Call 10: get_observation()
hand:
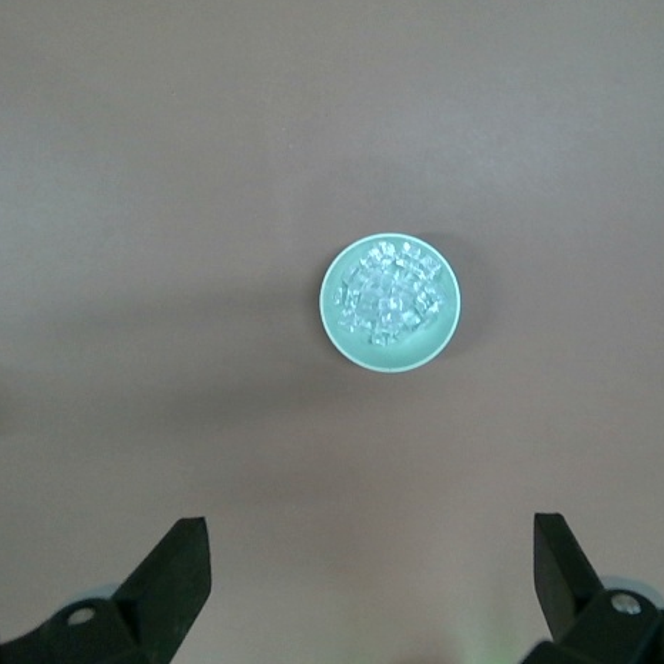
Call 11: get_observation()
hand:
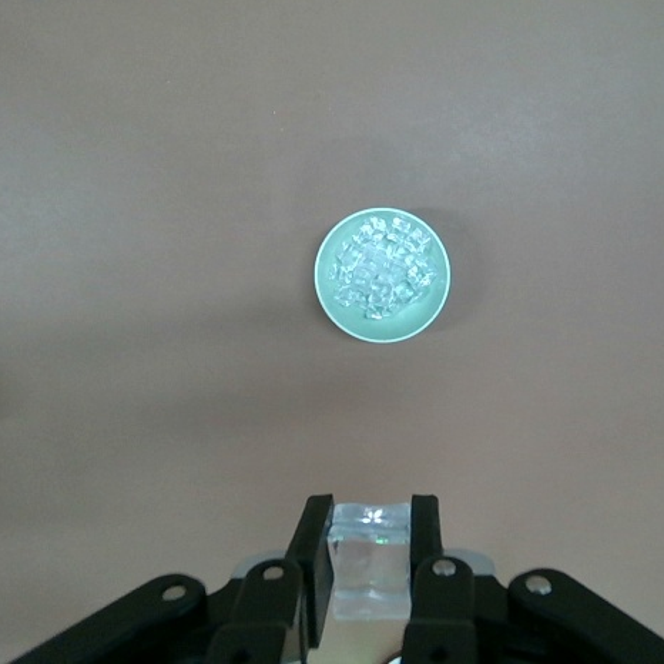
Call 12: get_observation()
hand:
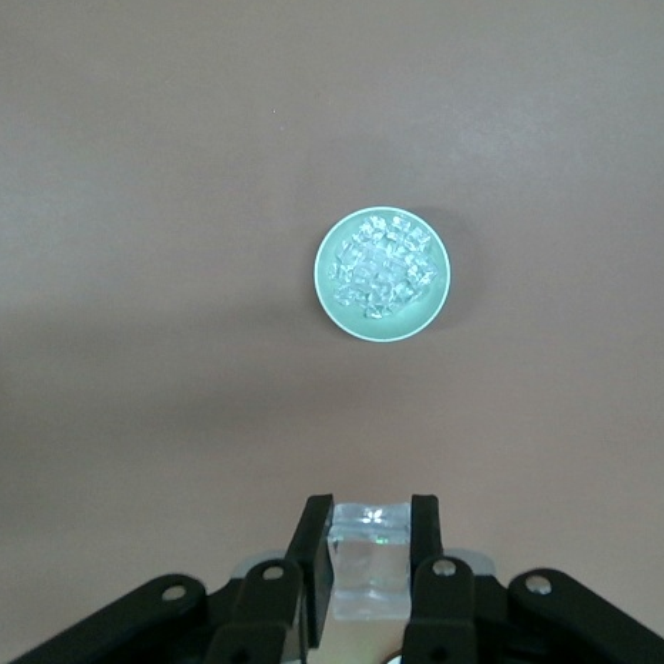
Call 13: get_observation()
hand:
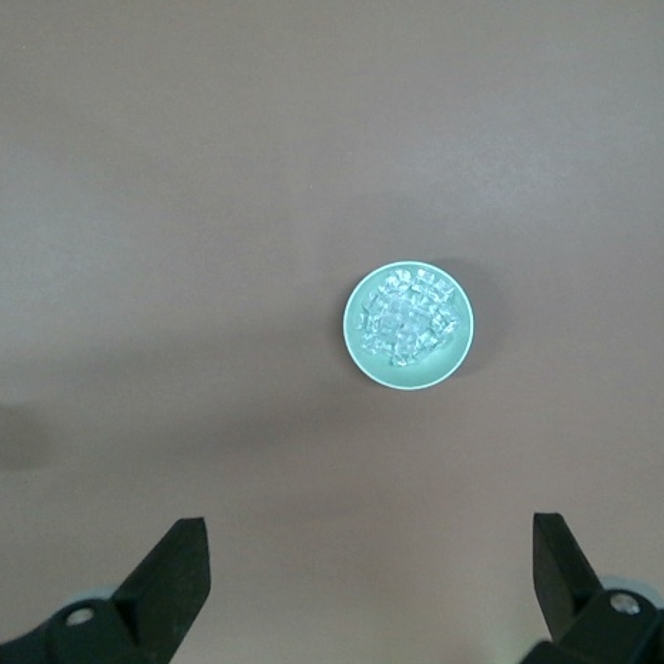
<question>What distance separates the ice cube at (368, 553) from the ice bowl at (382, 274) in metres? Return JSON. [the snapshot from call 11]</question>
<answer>{"value_m": 0.438}</answer>
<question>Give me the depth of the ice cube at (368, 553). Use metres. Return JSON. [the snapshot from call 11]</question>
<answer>{"value_m": 0.150}</answer>
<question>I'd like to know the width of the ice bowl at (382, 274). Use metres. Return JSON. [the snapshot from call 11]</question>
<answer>{"value_m": 0.137}</answer>
